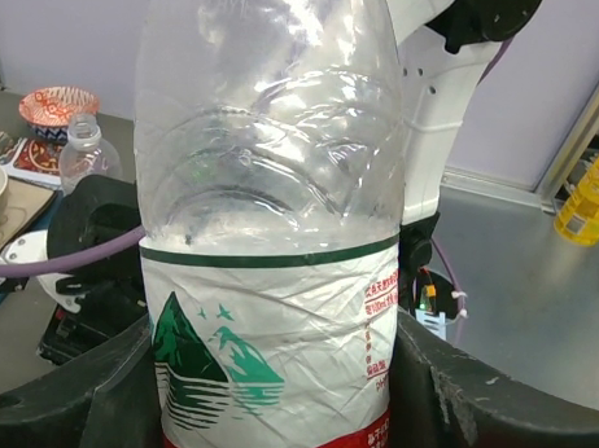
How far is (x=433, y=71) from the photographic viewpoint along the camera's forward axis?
1.413ft

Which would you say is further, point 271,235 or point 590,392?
point 590,392

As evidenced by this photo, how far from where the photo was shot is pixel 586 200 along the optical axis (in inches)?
29.29

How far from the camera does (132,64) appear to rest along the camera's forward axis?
87.4cm

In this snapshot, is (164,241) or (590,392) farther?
(590,392)

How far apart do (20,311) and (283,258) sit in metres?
0.570

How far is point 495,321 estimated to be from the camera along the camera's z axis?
65.0 centimetres

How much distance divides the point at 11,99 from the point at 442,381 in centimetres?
98.0

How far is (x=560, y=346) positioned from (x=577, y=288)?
4.78 inches

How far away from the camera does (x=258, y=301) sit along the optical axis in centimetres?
8.7

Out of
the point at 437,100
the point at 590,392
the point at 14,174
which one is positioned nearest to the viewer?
the point at 437,100

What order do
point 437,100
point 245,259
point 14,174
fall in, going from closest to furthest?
1. point 245,259
2. point 437,100
3. point 14,174

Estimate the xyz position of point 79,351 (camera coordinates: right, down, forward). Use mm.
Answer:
(-176, 102, 392)

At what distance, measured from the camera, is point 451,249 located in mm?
740

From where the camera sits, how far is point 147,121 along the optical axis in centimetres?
9.8

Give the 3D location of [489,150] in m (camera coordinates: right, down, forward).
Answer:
(0.311, -0.120, 0.851)

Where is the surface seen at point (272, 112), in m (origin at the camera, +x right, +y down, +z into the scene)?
(-0.005, -0.020, 0.090)

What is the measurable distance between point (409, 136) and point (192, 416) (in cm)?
41.9

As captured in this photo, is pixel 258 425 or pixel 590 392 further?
pixel 590 392

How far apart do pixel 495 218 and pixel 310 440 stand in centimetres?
78.2

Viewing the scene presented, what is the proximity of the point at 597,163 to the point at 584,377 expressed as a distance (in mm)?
303

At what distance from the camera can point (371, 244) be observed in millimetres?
95

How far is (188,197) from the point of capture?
0.305ft
